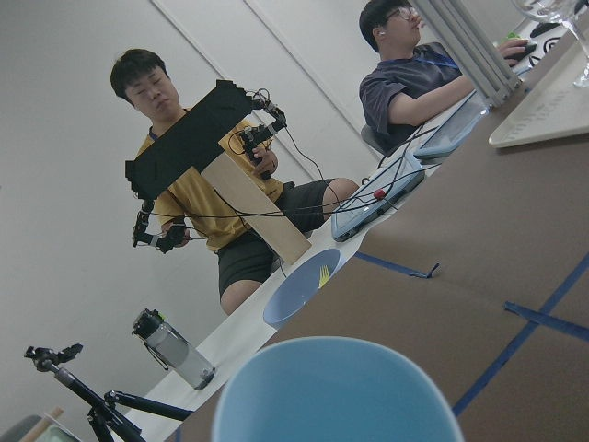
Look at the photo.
Query: quick q: the spot at pixel (239,43) under 200 centimetres from the cam?
Result: no
Query: Looking at this photo, what's the depth of the spot at pixel (220,331) in cm? Leave out the unit.
Result: 130
Query: Which object, the spot at pixel (520,152) or the spot at pixel (25,25), has more distance to the camera?
Result: spot at pixel (25,25)
Query: I want to know how far the spot at pixel (25,155) is from the camera. Give it in cm. Leave out the unit.
Result: 223
